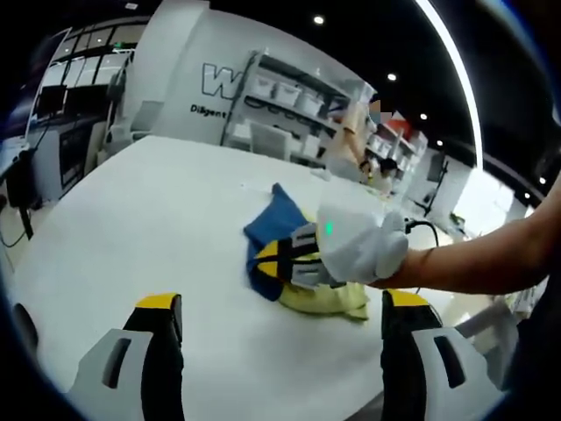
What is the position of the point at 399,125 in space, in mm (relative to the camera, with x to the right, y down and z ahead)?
(2931, -2152, 3760)

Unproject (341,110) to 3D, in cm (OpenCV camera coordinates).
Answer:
(100.3, -175.4, 286.5)

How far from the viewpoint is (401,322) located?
0.213 feet

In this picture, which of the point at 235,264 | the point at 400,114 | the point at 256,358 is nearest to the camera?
the point at 256,358

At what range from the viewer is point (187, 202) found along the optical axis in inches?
14.39

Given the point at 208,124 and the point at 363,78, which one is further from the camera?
the point at 363,78

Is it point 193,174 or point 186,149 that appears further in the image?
point 186,149

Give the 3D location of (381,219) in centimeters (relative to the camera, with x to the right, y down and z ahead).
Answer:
(7.4, 0.7, 12.9)

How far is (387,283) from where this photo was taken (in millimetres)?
171

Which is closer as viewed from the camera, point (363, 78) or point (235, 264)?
point (235, 264)

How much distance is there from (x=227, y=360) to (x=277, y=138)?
51.44 inches

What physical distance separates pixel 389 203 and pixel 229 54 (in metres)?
2.70

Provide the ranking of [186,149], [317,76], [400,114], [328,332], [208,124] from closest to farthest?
[328,332] < [186,149] < [317,76] < [208,124] < [400,114]

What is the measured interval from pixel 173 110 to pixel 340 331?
2787 mm

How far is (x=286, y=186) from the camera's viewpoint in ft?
2.32

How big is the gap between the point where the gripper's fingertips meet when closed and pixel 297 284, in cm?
9.8

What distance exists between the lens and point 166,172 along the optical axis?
18.06 inches

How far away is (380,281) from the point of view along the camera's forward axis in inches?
6.80

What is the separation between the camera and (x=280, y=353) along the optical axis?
0.16m

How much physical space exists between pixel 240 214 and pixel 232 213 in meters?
0.02

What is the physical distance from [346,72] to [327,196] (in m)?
3.21

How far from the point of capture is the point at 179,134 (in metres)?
2.14

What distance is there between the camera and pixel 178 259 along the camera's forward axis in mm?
228

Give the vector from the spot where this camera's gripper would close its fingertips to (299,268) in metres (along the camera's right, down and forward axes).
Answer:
(0.020, 0.020, 0.090)

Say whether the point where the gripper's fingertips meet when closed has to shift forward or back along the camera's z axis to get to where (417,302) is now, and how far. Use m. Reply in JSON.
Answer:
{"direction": "back", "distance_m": 0.048}

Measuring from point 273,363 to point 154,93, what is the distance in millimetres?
2605

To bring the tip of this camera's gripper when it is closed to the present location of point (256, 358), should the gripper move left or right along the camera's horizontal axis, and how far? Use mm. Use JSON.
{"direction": "left", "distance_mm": 27}
